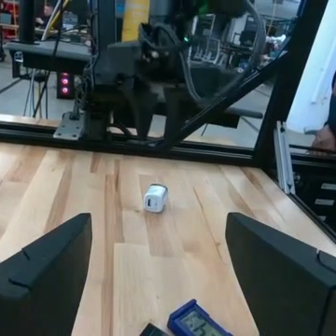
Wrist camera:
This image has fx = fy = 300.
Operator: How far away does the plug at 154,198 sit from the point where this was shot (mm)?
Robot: 435 millimetres
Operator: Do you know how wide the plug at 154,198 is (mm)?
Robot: 33 millimetres
